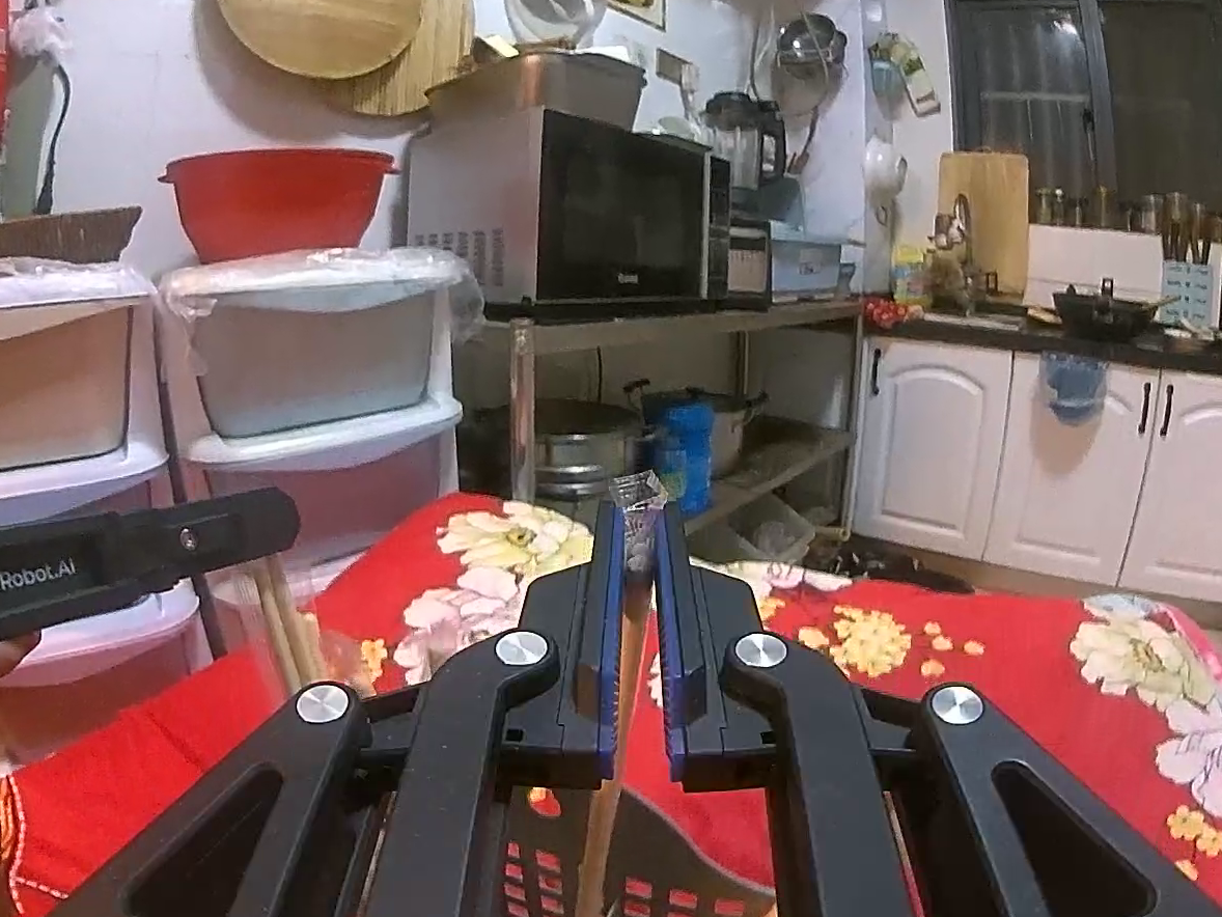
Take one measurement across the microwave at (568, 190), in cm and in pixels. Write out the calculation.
Physical size ≈ 26.2 cm
Opposite edges: (568, 114), (568, 308)
Size in pixels = 308 - 114 = 194 px
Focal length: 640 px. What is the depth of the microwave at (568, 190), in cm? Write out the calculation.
Depth = focal length * physical size / size in pixels = 640 * 26.2 / 194 = 86.4 cm
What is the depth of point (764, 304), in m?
1.244
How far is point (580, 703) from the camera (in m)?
0.074
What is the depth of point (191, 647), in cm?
51.6
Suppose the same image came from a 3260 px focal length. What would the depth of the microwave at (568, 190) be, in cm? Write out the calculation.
Depth = focal length * physical size / size in pixels = 3260 * 26.2 / 194 = 440.3 cm
